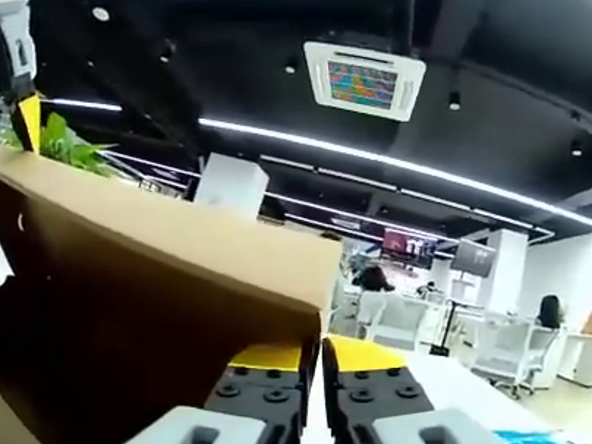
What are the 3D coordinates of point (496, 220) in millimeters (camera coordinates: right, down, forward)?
(3551, 37, 4682)

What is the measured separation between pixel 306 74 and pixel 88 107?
12.764 ft

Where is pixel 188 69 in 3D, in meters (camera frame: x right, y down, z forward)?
(-1.218, -1.674, 2.991)

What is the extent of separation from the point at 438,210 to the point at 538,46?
3.665 meters

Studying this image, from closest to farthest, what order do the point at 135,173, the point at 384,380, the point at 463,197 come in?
the point at 384,380 < the point at 463,197 < the point at 135,173

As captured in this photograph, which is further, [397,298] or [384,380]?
[397,298]

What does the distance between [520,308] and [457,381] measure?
5.189 m

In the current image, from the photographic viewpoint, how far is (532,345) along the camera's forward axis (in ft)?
6.921

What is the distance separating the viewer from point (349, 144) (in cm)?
381.9

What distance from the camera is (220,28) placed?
233.9 cm

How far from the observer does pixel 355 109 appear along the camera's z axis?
2.905 metres

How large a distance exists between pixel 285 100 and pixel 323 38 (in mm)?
1095

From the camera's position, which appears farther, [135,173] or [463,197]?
[135,173]

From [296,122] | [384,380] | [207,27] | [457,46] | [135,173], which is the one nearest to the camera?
[384,380]

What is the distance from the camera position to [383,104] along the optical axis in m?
2.693

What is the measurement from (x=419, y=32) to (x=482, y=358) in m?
2.782

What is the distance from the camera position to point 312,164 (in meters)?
4.647

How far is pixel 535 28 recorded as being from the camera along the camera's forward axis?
1409 millimetres

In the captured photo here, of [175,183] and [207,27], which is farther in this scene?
[175,183]

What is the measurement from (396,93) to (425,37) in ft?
1.996

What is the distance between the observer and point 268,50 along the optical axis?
2.526 m

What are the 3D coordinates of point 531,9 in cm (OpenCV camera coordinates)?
(164.8, -144.9, 128.3)

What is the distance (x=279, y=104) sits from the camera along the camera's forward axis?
3345mm
